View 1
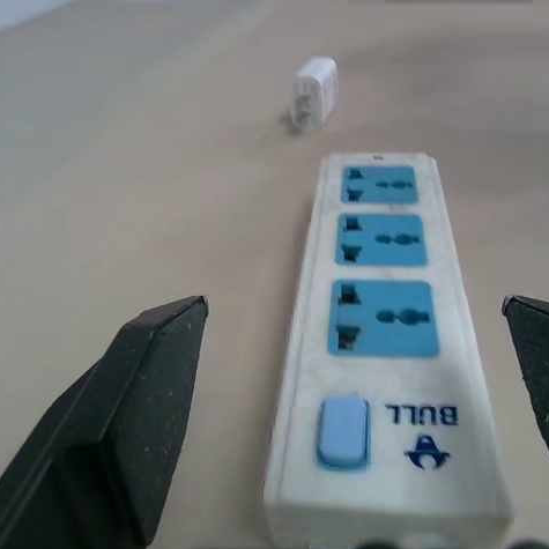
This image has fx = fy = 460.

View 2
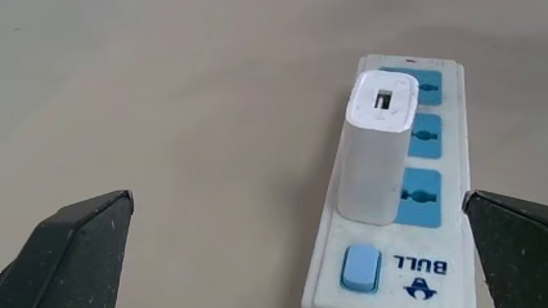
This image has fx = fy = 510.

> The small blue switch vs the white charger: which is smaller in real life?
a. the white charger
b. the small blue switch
b.
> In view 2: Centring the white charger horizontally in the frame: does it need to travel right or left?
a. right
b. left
b.
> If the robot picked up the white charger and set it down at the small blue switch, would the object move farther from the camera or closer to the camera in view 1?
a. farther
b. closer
b.
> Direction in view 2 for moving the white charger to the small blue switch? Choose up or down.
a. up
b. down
b.
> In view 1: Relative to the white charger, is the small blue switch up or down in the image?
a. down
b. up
a.
